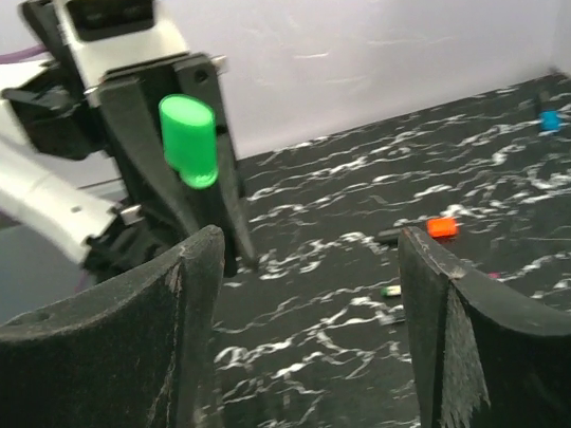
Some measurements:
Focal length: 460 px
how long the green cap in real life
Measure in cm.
4.3
